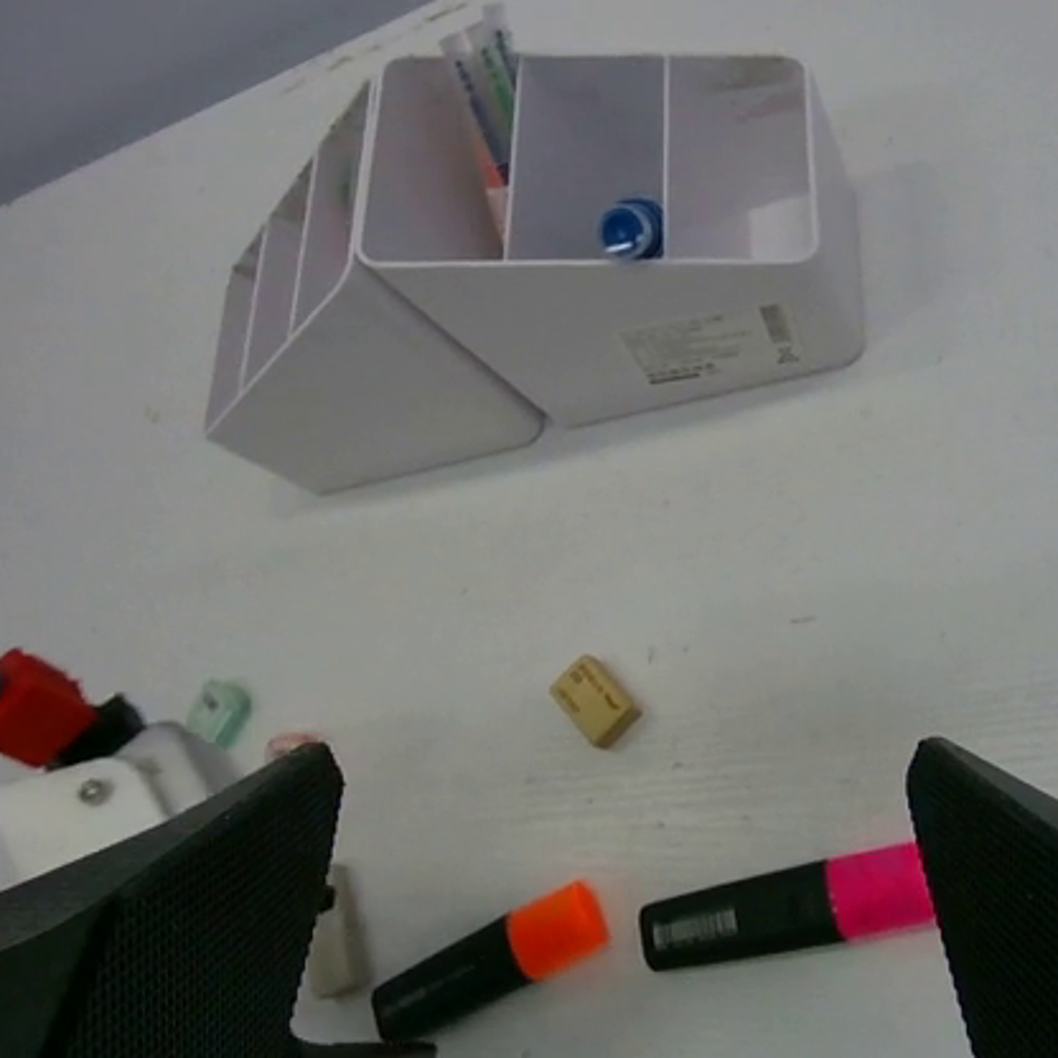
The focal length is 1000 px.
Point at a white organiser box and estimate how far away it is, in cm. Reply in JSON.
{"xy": [723, 138], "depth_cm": 39.3}
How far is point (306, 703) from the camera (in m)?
0.477
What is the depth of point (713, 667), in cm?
38.9
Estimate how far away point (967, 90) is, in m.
0.414
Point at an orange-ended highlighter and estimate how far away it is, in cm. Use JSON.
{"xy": [558, 929], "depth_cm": 36.8}
